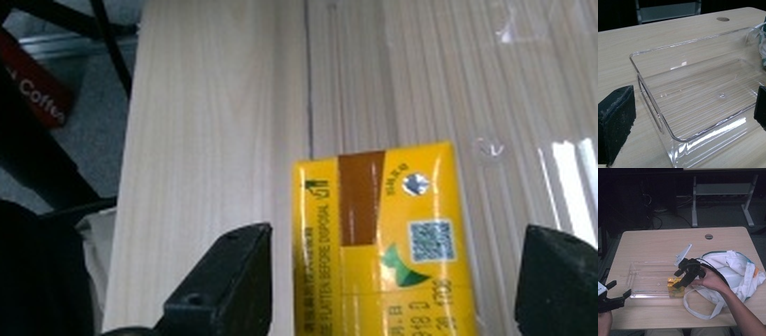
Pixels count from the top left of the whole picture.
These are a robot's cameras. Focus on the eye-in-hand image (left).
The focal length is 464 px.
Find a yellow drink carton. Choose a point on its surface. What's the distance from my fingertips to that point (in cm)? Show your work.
Where the fingertips would meet: pixel (387, 248), depth: about 11.2 cm
Yellow drink carton: pixel (384, 289), depth: about 10.0 cm
Ahead = object depth - fingertip depth = 10.0 - 11.2 = -1.2 cm
Right of the fingertips: about -0.2 cm
Down from the fingertips: about 0.8 cm
Total distance = sqrt(ahead^2 + right^2 + down^2) = sqrt((-1.2)^2 + (-0.2)^2 + 0.8^2) = 1.5 cm
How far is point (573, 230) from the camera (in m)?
0.215
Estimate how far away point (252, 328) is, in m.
0.084
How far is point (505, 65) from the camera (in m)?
0.256
